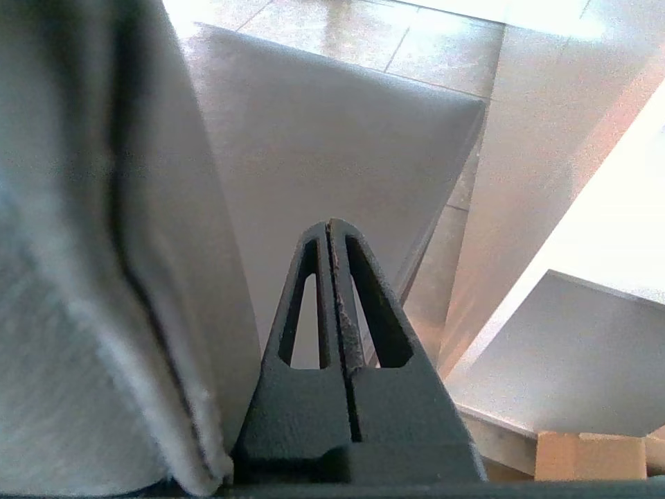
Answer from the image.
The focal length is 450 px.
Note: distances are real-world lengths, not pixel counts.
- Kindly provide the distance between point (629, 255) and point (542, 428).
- ~0.364 meters
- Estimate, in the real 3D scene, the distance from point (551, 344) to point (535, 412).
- ~0.161 meters
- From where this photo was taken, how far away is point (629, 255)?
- ~0.435 meters
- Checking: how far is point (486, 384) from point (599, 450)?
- ~0.161 meters
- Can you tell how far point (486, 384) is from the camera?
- ~0.662 meters
